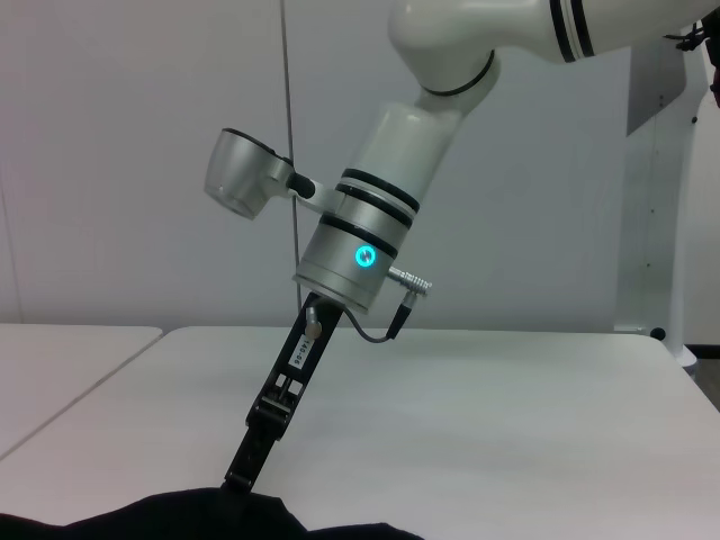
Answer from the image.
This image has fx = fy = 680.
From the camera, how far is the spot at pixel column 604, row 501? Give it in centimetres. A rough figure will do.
46 centimetres or so.

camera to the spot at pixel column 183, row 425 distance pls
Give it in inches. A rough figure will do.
It's about 24 inches away.

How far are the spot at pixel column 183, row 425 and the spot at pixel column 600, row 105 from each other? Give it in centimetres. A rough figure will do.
About 55 centimetres apart.

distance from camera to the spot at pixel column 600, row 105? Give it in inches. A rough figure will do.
Roughly 30 inches from the viewpoint.

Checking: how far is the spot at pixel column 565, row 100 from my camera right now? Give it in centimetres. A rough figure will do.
Looks like 77 centimetres.

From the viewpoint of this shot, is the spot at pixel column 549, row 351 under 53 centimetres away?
No

